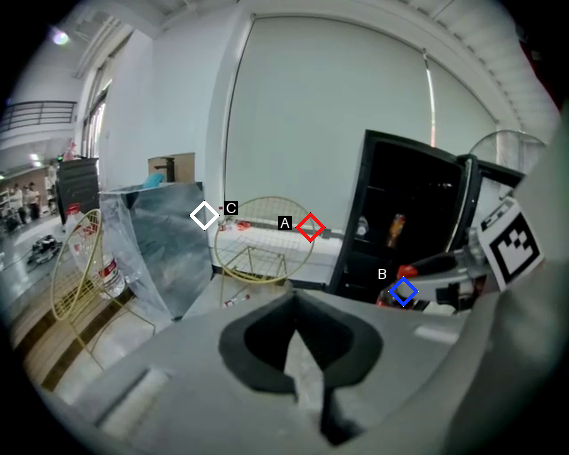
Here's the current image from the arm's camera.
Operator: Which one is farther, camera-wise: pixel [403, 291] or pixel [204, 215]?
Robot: Pixel [204, 215].
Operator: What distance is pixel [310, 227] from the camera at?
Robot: 114.2 centimetres.
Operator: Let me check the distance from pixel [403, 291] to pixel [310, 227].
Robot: 100.1 centimetres.
